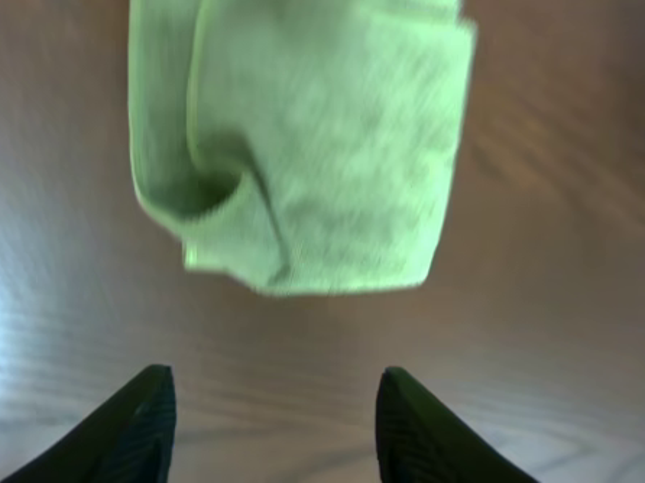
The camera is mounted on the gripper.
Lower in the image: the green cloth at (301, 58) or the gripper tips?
the gripper tips
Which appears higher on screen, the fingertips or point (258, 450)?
the fingertips
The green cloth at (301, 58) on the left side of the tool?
no
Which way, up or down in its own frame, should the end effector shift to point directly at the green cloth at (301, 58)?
up
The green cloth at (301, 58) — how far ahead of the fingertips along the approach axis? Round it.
0.16m
